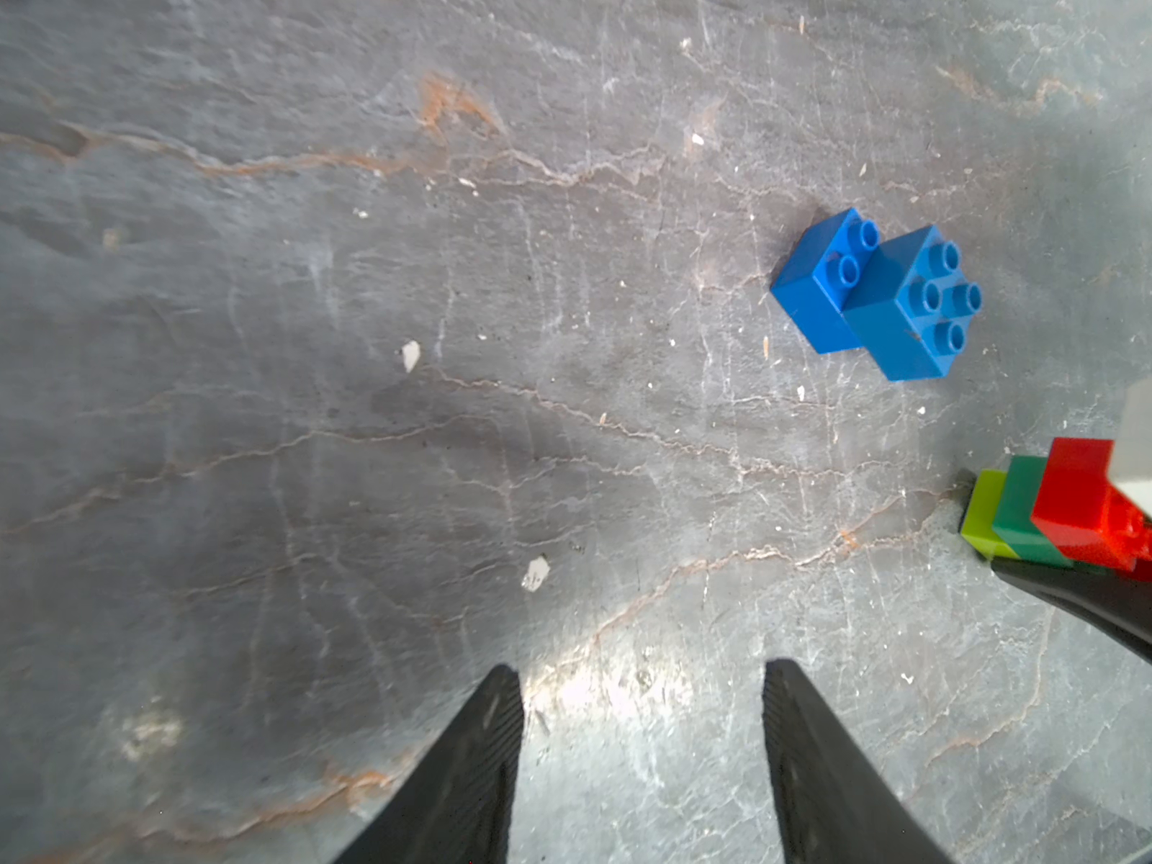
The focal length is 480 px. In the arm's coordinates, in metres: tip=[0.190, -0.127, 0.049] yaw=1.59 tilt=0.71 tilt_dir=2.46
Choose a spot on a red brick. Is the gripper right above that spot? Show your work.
Red brick: at (1050, 516)
Spot straight below the gripper: (565, 629)
Offset right in the image ≈ 0.159 m
Offset up in the image ≈ 0.022 m
Image right, in the arm's axes = (cos(yaw), sin(yaw)) = (cos(1.59), sin(1.59)) = (-0.019, 1.000)
Image up, in the arm's axes = (-sin(yaw), cos(yaw)) = (-1.000, -0.019)
Move = offset right * image right + offset up * image up = 0.159 * (-0.019, 1.000) + 0.022 * (-1.000, -0.019) = (-0.025, 0.159) m
New position = tip + move = (0.190, -0.127) + (-0.025, 0.159) = (0.165, 0.032) m
Distance to move = sqrt((-0.025)^2 + 0.159^2) = 0.161 m
Lined up (within 0.02 m)? 0.161 >= 0.02, so no
